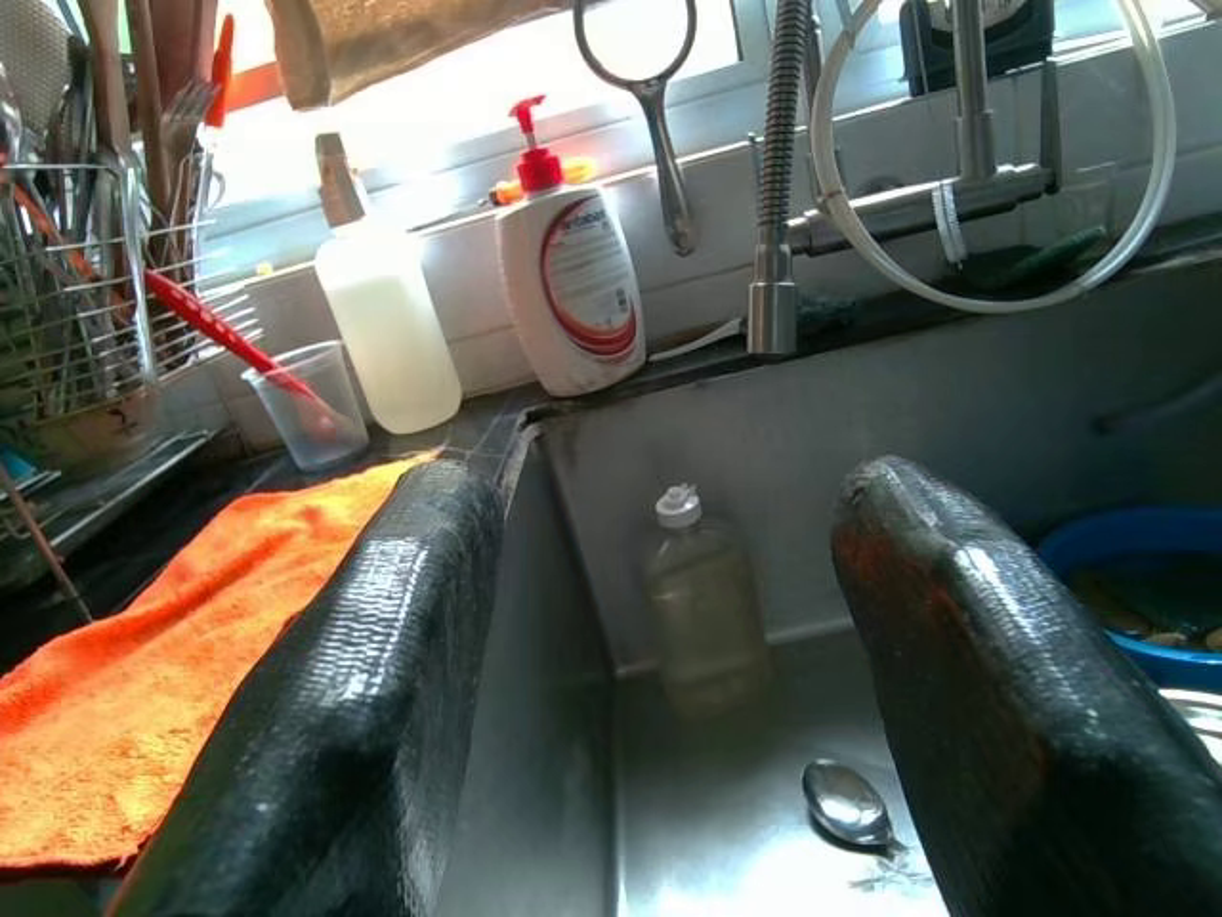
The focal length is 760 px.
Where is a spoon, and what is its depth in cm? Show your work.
Position in the image: (848, 803)
Edge pixels: (821, 759), (868, 853)
Size in pixels = √((868 − 821)² + (853 − 759)²) = 105 px
True size ≈ 6.0 cm
Distance from the camera = focal length × true size / size in pixels = 760 × 6.0 / 105 = 43.4 cm
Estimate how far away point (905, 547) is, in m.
0.078
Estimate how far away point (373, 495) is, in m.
0.432
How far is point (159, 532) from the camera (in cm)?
48.5
